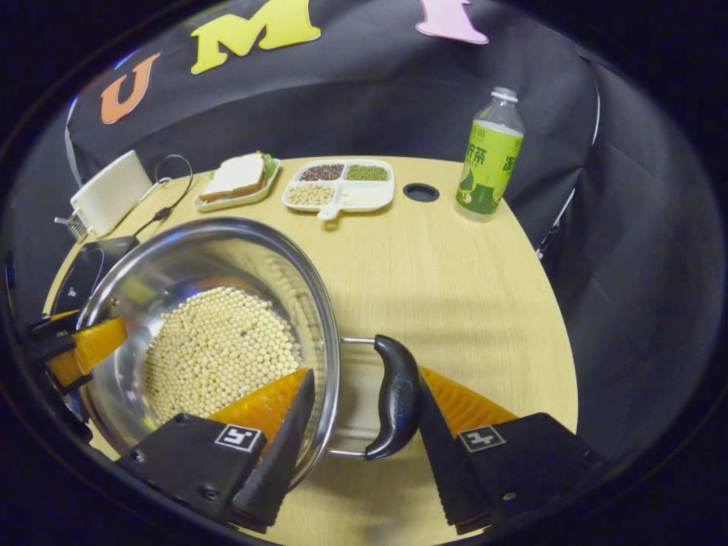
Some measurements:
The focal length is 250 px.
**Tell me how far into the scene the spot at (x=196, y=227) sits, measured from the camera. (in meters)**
0.191 meters.

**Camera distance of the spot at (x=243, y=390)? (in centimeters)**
16.6 centimeters.

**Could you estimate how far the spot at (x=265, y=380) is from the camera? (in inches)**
6.8 inches.

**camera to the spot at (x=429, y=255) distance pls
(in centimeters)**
26.8 centimeters.

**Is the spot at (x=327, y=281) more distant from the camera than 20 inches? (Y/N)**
N.

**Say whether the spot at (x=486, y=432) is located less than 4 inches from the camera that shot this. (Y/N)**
Y.

